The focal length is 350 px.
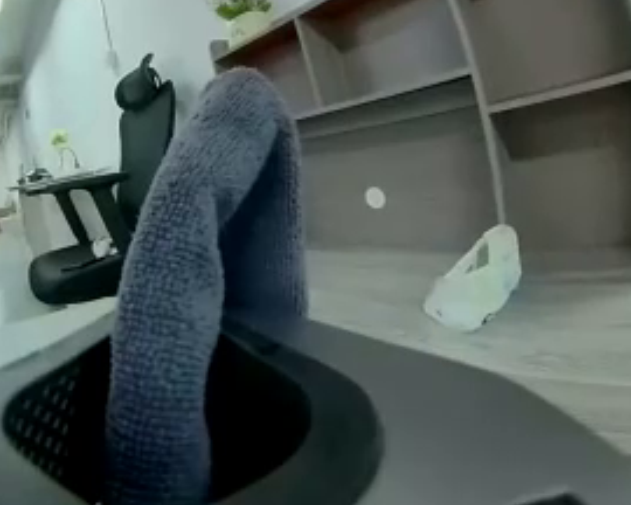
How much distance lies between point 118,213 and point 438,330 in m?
0.819

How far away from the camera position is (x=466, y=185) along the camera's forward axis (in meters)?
0.732

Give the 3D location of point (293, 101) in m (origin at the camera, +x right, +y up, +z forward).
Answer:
(-0.041, 0.390, 0.896)

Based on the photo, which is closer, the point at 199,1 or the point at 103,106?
the point at 199,1

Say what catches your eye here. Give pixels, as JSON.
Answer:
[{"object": "dark blue cloth", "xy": [206, 216]}]

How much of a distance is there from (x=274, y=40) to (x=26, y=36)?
3480 millimetres

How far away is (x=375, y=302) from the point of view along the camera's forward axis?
25.90 inches

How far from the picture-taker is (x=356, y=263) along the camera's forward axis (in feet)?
2.782

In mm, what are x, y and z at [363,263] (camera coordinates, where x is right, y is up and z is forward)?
(105, -24, 846)

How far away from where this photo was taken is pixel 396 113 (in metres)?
0.743

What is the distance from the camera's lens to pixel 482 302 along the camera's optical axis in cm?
51.1

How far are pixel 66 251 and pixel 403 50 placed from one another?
1302mm

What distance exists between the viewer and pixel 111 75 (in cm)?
145.5

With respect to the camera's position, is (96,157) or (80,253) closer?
(80,253)

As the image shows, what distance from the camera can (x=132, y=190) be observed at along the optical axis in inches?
48.70

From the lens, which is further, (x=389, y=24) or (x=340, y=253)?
(x=340, y=253)

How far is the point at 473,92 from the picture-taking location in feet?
2.087

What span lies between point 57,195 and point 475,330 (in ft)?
4.695
